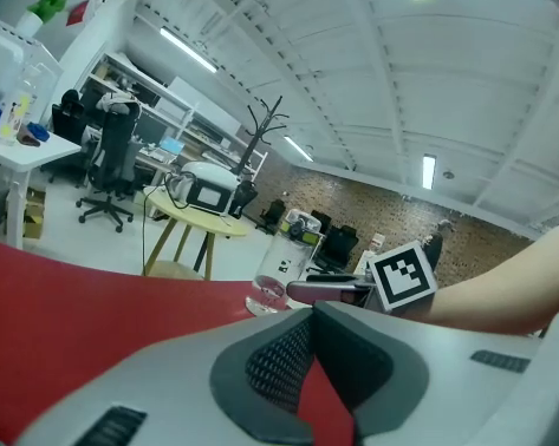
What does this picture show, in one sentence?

It shows a tilted view of an office-like room with a gripper in the foreground, a clear container ahead and a person's forearm reaching in from the right.

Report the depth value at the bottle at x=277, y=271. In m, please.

About 0.28 meters from the camera.

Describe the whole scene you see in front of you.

Your dark gripper fingers are at the bottom of a tilted view, above a red and pale grey surface. Beyond them are a clear container, a black-and-white square marker and a person's bare forearm. The room behind has office chairs, desks, a round yellow table, a coat stand, a brick wall and a white ceiling with strip lights.

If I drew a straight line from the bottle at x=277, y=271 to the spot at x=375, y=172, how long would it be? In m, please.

4.73 meters

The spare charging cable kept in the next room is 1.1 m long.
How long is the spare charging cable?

1.1 m

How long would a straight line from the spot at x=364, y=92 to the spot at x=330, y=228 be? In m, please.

About 3.11 meters, straight-line.

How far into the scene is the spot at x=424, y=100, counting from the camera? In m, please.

Somewhere near 1.51 meters.

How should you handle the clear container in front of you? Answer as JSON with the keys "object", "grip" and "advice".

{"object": "clear container", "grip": "gentle but firm, around the sides", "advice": "Wait until the person's hand is clear, close slowly and keep it steady."}

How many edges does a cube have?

A cube has 12 edges.

